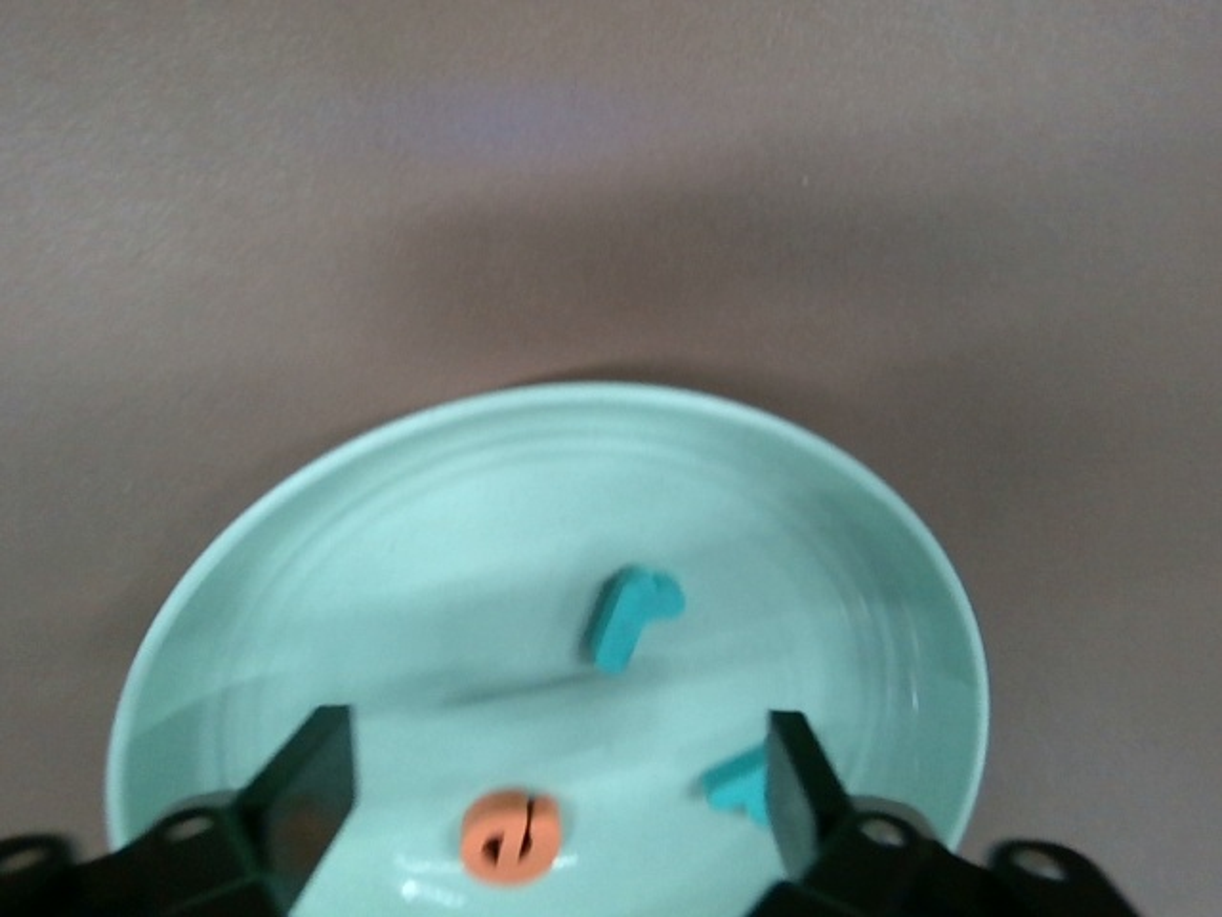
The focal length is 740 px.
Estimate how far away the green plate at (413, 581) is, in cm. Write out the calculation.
Real size ≈ 17.7 cm
Edges: (140, 650), (980, 650)
Size in the image = 980 − 140 = 840 px
Distance from the camera = focal length × real size ÷ size in the image = 740 × 17.7 ÷ 840 = 15.6 cm
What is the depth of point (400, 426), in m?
0.134
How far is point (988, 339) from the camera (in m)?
0.176
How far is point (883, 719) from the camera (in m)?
0.192
